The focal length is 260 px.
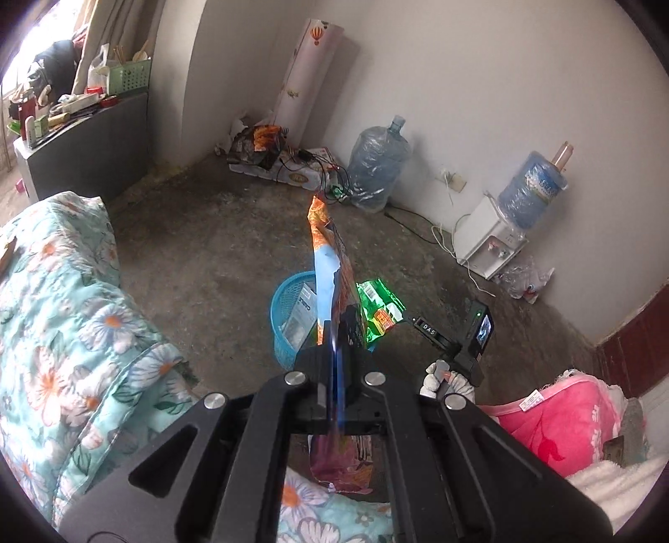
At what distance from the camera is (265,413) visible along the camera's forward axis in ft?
0.200

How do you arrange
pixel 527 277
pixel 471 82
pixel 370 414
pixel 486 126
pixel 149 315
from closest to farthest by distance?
1. pixel 370 414
2. pixel 149 315
3. pixel 471 82
4. pixel 486 126
5. pixel 527 277

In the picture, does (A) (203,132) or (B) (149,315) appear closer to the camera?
(B) (149,315)

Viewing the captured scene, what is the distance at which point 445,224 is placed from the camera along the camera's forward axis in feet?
4.817

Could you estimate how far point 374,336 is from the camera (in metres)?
0.561

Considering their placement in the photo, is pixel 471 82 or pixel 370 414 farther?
pixel 471 82

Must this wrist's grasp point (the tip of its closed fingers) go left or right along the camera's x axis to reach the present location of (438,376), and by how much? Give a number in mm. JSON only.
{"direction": "right", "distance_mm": 158}

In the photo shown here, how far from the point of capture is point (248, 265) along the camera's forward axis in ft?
2.733

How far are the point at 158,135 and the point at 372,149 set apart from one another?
1020 millimetres

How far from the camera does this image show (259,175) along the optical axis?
1.135 m

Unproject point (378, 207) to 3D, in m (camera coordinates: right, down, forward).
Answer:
(0.219, -0.305, 1.302)

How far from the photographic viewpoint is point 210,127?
1024 mm

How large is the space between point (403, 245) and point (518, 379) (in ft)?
2.971

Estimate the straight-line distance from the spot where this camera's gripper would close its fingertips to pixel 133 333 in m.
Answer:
0.161

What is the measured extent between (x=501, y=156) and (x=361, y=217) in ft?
2.826

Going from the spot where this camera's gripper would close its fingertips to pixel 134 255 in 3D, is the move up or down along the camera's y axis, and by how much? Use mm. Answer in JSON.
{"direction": "up", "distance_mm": 72}

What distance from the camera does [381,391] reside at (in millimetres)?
73

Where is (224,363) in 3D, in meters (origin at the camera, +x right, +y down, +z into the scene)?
(-0.299, 0.260, 0.608)

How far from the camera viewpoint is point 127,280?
61.7 centimetres

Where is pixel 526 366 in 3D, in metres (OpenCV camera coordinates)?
(1.001, 0.530, 1.007)

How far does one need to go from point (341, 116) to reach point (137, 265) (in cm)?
119.5

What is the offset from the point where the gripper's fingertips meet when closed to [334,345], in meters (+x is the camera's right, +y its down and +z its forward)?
(0.000, -0.003, -0.032)

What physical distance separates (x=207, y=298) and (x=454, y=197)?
133.9 centimetres

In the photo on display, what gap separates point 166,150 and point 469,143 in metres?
1.519

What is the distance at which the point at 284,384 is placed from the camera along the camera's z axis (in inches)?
2.92

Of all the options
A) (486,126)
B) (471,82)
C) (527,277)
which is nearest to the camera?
(471,82)

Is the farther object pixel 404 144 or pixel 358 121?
pixel 358 121
